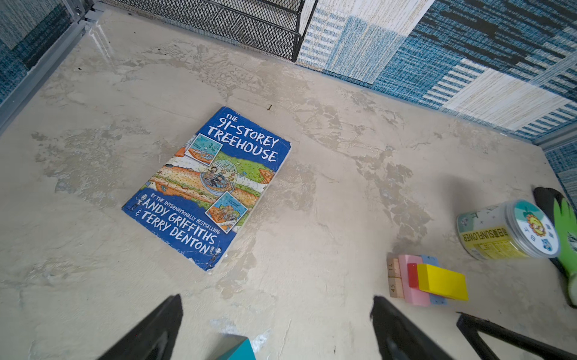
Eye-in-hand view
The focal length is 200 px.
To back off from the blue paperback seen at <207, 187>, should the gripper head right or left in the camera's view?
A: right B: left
A
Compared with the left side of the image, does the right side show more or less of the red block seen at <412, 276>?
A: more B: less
A
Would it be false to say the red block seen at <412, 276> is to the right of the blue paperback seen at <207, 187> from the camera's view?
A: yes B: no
B
